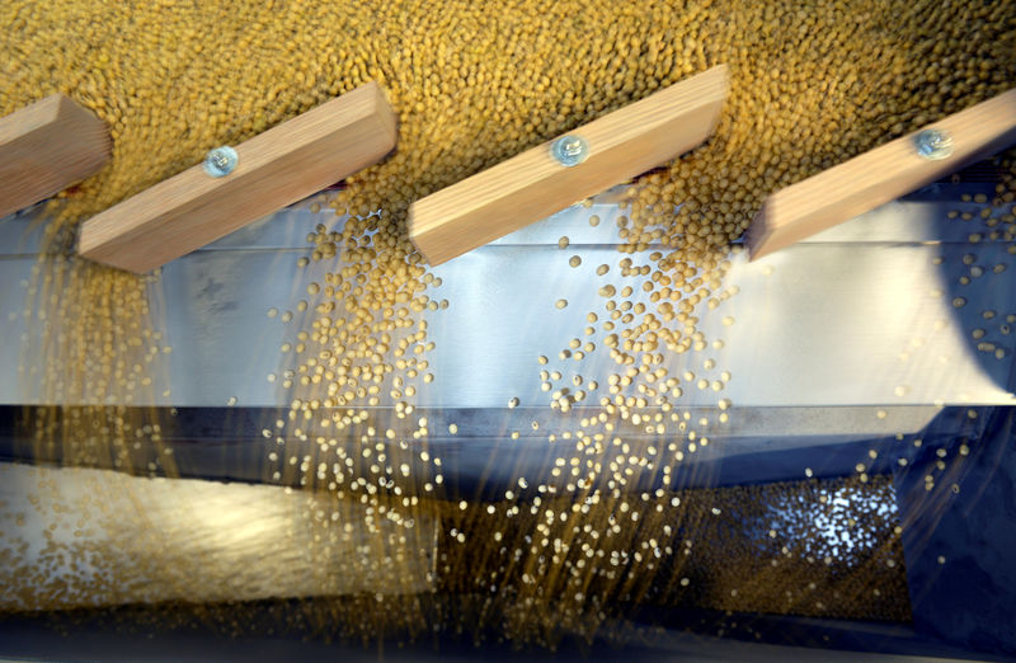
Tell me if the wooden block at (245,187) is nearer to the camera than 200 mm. no
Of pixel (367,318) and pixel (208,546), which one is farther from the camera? pixel (208,546)
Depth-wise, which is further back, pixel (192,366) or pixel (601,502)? pixel (601,502)
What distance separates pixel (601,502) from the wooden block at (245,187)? about 352 mm
